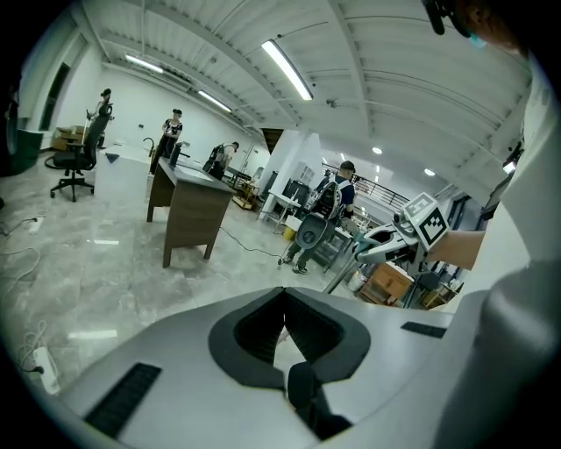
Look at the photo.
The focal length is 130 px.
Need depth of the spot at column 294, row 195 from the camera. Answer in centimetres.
305.7 cm.
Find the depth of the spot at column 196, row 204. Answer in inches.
33.3 in.
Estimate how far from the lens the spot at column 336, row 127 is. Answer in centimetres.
257.6 cm.
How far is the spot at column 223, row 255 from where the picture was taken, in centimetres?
139.7 cm.
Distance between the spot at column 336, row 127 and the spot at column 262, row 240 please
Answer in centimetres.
301.1 cm.
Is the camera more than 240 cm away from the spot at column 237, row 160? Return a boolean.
True
